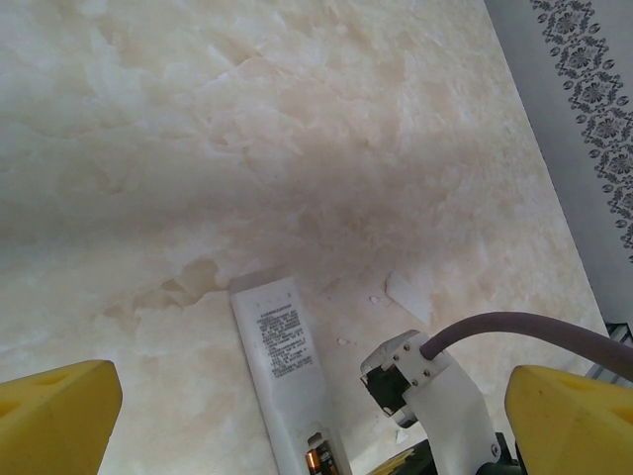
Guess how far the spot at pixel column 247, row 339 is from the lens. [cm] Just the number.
26

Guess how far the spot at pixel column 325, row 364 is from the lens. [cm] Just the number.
30

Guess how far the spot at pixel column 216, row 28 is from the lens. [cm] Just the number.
32

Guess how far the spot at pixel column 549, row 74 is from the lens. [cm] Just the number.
64

